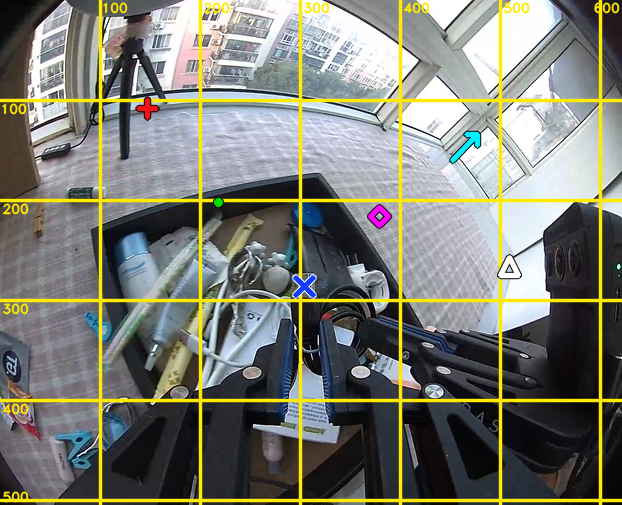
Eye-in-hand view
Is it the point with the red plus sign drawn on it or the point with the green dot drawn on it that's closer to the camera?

Out of the point with the red plus sign drawn on it and the point with the green dot drawn on it, closest to the camera is the point with the green dot drawn on it.

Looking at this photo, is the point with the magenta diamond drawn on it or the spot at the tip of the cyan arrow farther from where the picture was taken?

In this photo, of the point with the magenta diamond drawn on it and the spot at the tip of the cyan arrow, the more distant one is the spot at the tip of the cyan arrow.

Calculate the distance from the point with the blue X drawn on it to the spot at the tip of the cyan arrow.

The distance from the point with the blue X drawn on it to the spot at the tip of the cyan arrow is 1503mm.

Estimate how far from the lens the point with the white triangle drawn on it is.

The camera sees the point with the white triangle drawn on it at a depth of 830mm.

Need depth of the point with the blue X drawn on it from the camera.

The depth of the point with the blue X drawn on it is 133mm.

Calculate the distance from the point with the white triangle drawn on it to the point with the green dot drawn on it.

The vector from the point with the white triangle drawn on it to the point with the green dot drawn on it has a length of 1207mm.

